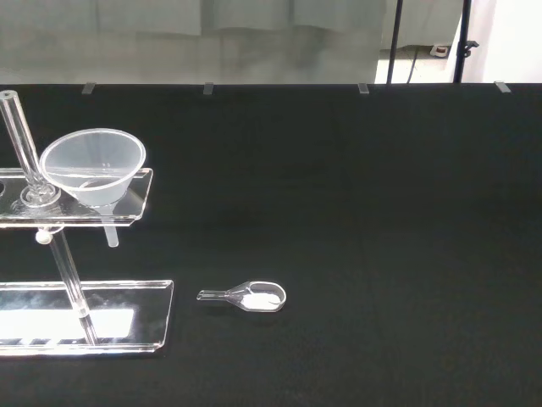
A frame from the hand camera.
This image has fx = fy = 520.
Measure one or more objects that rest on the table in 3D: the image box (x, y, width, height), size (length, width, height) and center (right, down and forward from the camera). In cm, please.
- clear plastic scoop: [196, 282, 90, 30], [10.5, 2.9, 1.7], [-3.6, 11.2, 61.8] cm

